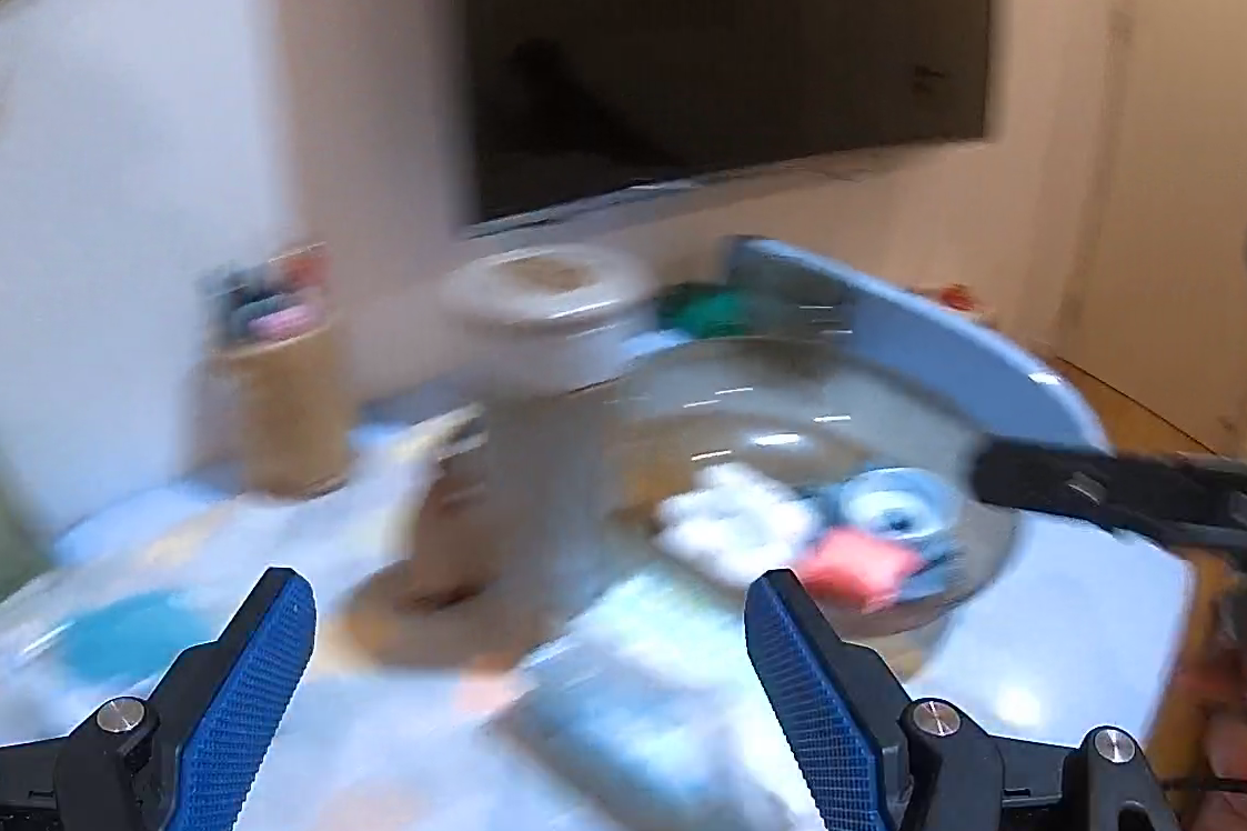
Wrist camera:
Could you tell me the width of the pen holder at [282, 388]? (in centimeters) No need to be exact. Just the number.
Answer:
8
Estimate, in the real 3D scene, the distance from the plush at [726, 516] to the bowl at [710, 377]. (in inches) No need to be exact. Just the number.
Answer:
6
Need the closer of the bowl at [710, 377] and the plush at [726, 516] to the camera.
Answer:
plush
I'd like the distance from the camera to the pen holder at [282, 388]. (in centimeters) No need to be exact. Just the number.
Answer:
41
